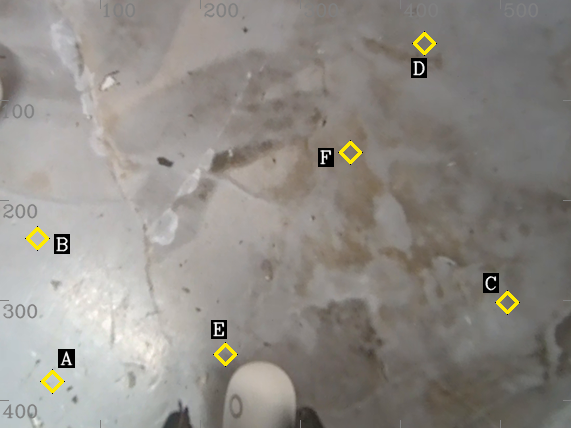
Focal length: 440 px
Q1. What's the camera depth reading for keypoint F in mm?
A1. 105

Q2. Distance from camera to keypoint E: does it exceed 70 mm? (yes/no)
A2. Yes.

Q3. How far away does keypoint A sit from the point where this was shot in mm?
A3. 107

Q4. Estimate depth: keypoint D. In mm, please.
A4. 104

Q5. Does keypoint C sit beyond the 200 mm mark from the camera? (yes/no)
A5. No.

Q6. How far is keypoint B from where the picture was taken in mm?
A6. 105

